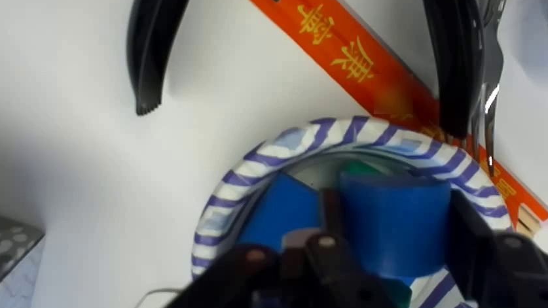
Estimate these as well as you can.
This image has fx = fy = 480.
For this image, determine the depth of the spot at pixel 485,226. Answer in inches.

5.3 inches.

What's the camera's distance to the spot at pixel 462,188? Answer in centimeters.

21.0 centimeters.

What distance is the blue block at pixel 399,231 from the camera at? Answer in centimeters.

15.2 centimeters.

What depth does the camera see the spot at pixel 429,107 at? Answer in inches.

8.9 inches.

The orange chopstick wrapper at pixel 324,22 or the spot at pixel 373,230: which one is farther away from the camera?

The orange chopstick wrapper at pixel 324,22.

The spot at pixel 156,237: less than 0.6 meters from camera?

Yes.

